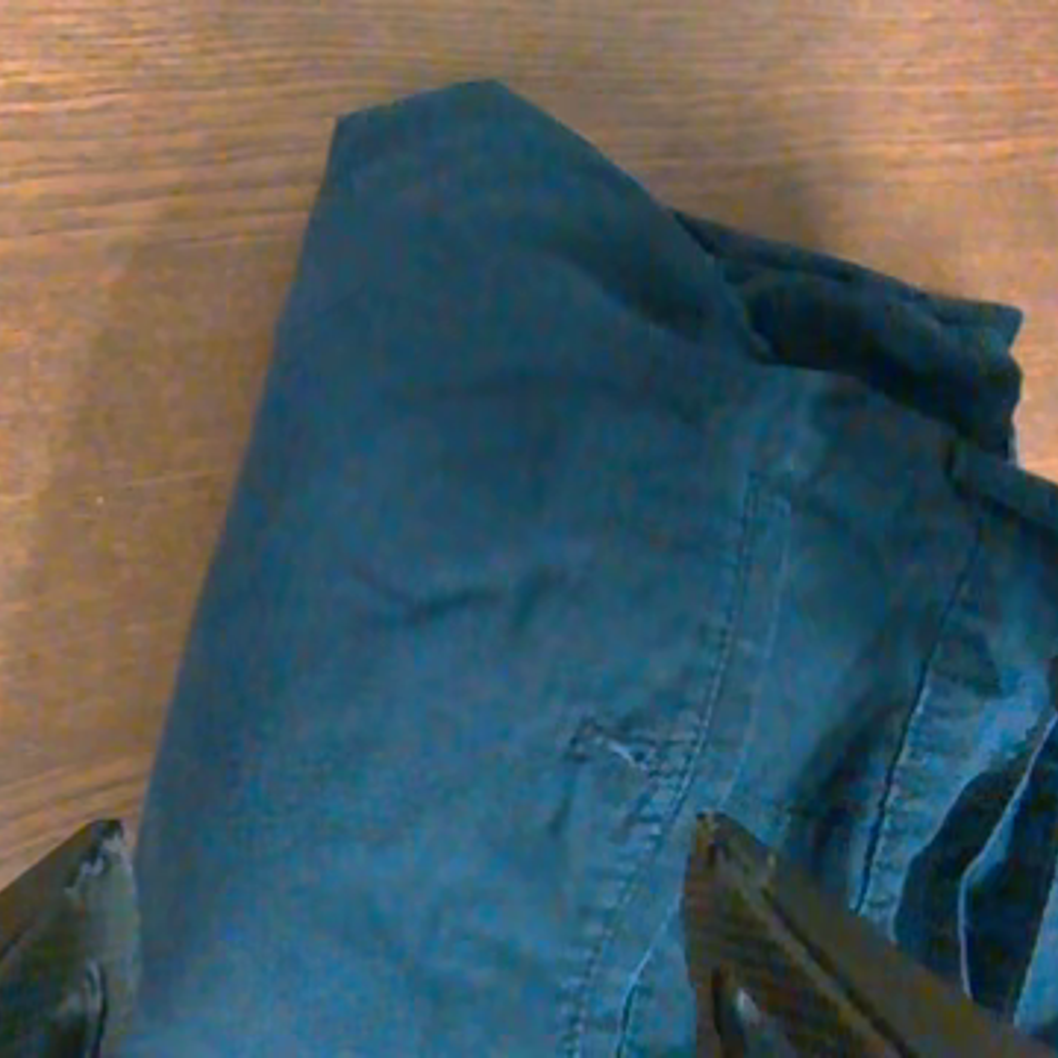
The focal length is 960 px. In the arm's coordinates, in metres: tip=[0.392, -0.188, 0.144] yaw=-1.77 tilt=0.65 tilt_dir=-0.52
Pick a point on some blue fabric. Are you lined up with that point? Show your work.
Blue fabric: at (653, 571)
Where the gripper would land if it went straight down: (275, 758)
Gap right in the picture ~ 0.098 m
Gap up in the picture ~ 0.048 m
Picture right, in the arm's axes = (cos(yaw), sin(yaw)) = (cos(-1.77), sin(-1.77)) = (-0.198, -0.980)
Picture up, in the arm's axes = (-sin(yaw), cos(yaw)) = (0.980, -0.198)
Move = gap right * picture right + gap up * picture up = 0.098 * (-0.198, -0.980) + 0.048 * (0.980, -0.198) = (0.028, -0.106) m
New position = tip + move = (0.392, -0.188) + (0.028, -0.106) = (0.420, -0.294) m
Length of the move = sqrt(0.028**2 + (-0.106)**2) = 0.110 m
Lined up (within 0.02 m)? 0.110 >= 0.02, so no
